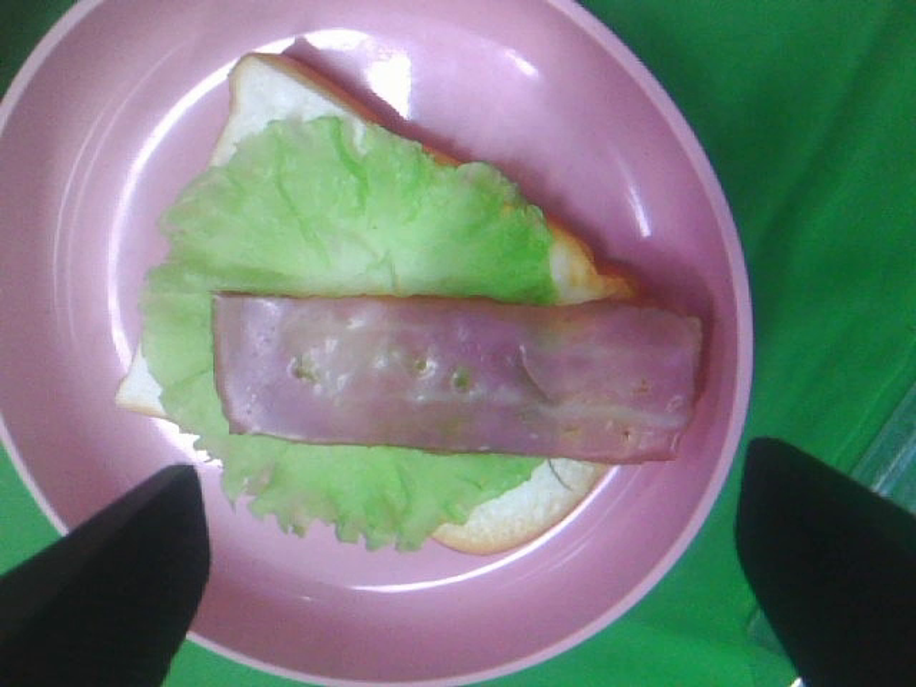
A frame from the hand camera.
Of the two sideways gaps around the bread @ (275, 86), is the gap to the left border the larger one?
no
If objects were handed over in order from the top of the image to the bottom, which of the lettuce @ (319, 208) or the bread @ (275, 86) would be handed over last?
the lettuce
